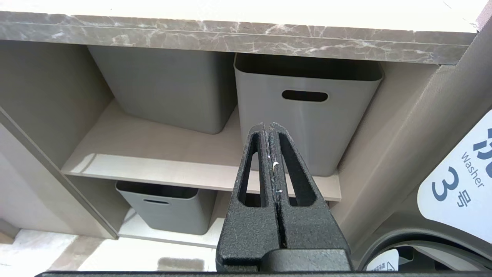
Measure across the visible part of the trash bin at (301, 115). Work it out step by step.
Physical span ≈ 23.2 cm
Edge pixels: (239, 112), (360, 119)
Span in pixels = √((360 − 239)² + (119 − 112)²) = 121 px
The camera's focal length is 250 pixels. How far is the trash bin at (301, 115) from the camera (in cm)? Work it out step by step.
Depth = focal length × physical span / span in pixels = 250 × 23.2 / 121 = 47.9 cm
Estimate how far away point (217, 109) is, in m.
0.67
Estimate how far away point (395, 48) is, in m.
0.27
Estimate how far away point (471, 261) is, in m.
0.23
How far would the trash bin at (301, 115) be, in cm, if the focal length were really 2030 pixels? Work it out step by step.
Depth = focal length × physical span / span in pixels = 2030 × 23.2 / 121 = 389.2 cm
